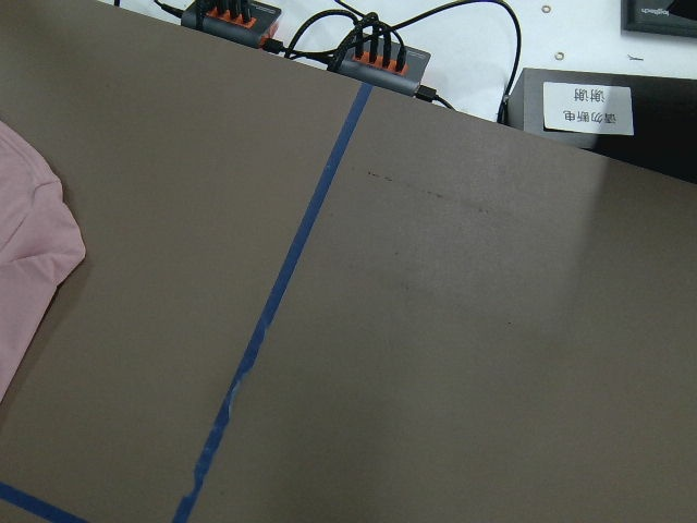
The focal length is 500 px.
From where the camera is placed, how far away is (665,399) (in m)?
0.37

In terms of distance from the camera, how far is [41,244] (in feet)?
1.34

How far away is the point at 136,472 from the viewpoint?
0.36m

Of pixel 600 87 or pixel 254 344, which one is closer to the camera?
pixel 254 344

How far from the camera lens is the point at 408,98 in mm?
434

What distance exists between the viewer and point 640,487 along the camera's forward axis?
0.35 meters

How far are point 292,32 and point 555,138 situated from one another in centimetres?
30.7

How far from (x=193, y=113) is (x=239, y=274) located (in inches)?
5.94

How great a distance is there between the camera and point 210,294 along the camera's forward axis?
395 mm

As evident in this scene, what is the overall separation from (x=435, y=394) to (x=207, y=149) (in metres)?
0.27

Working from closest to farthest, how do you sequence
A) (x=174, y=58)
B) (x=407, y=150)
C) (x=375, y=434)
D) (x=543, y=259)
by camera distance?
(x=375, y=434) → (x=543, y=259) → (x=407, y=150) → (x=174, y=58)

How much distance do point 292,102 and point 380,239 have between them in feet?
0.47

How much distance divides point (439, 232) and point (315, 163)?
0.387ft

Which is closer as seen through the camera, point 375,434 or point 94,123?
point 375,434

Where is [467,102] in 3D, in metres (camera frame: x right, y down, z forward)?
(0.126, -0.168, 0.540)

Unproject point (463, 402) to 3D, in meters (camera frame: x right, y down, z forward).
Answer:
(0.083, 0.105, 0.369)

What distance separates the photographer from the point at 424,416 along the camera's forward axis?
367mm

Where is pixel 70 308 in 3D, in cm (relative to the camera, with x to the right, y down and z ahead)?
(-22.1, 3.9, 39.7)

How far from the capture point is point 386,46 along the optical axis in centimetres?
50.3

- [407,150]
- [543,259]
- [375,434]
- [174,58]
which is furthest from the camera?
[174,58]

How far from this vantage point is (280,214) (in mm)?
411

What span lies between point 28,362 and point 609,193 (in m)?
0.48

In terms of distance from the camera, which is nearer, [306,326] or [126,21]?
[306,326]
